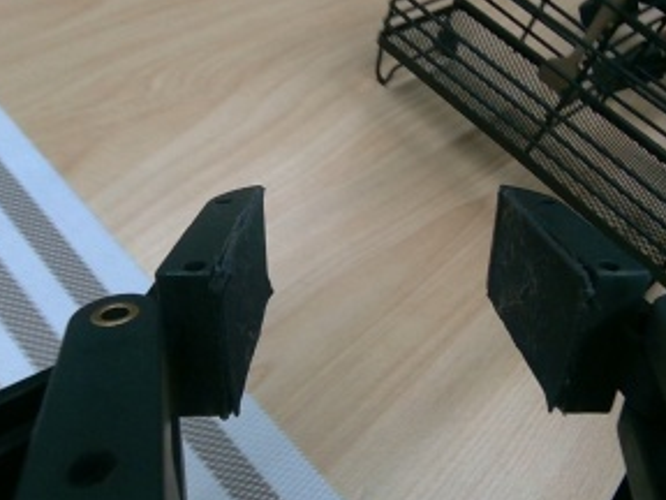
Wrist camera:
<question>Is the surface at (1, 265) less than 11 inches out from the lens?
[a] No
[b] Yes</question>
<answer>b</answer>
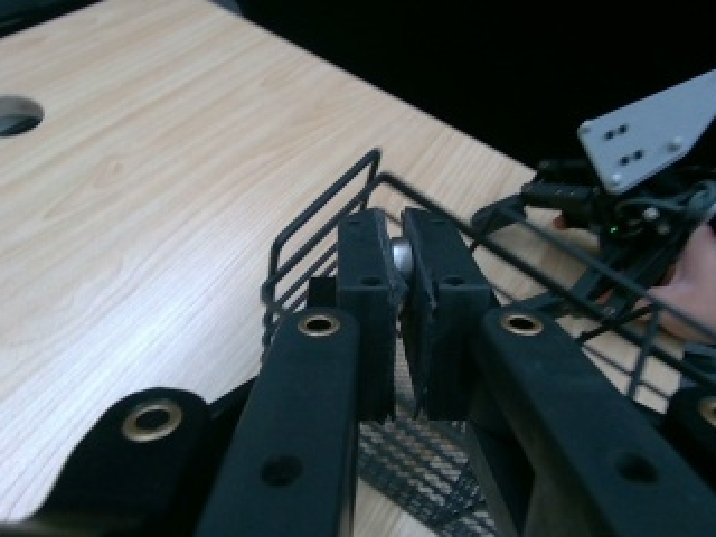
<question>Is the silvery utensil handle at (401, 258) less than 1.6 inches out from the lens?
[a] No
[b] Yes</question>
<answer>a</answer>
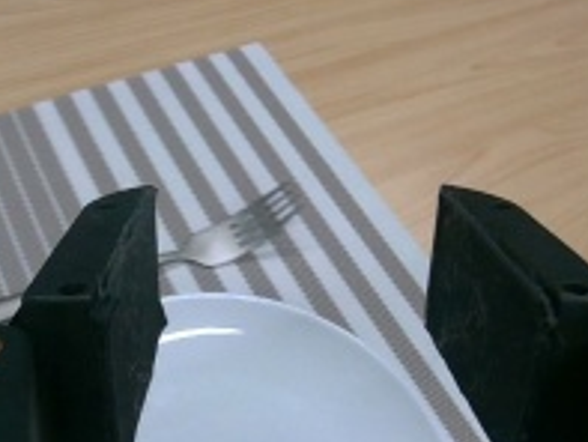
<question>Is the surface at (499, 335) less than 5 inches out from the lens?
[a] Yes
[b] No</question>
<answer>a</answer>
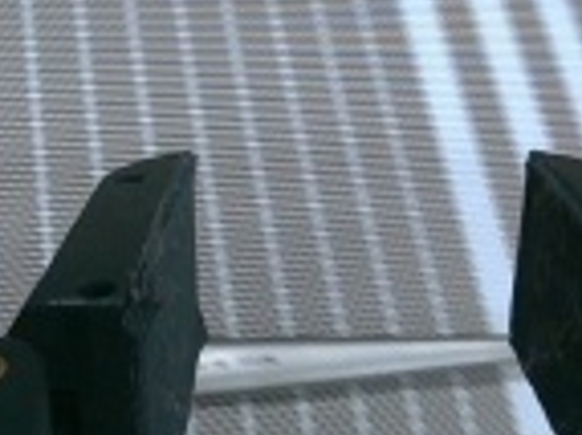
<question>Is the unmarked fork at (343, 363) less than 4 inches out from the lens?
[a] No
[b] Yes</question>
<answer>a</answer>
